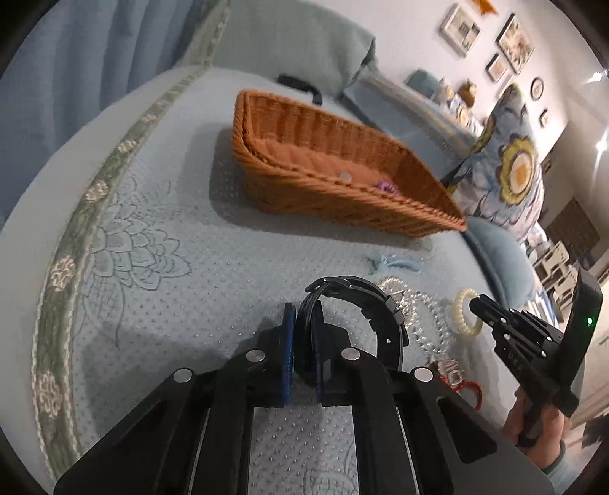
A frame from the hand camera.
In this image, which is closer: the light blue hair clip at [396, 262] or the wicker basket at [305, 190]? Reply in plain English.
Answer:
Of the wicker basket at [305, 190] and the light blue hair clip at [396, 262], the one nearer the lens is the wicker basket.
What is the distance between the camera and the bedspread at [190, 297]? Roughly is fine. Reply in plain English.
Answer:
From the lens, the bedspread at [190, 297] is about 132 millimeters away.
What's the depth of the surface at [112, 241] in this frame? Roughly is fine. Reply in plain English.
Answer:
The surface at [112, 241] appears at a camera distance of 128 millimeters.
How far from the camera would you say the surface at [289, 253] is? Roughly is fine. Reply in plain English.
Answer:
The depth of the surface at [289, 253] is 186 millimeters.
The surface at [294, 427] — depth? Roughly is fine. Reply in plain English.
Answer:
In this image, the depth of the surface at [294, 427] is roughly 107 millimeters.
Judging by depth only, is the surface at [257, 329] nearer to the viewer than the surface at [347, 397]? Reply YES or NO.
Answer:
NO
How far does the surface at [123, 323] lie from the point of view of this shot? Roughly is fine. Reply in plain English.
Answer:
The surface at [123, 323] is at a depth of 103 millimeters.
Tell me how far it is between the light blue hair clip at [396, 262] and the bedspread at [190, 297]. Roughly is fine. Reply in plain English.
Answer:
The distance of the light blue hair clip at [396, 262] from the bedspread at [190, 297] is about 195 millimeters.
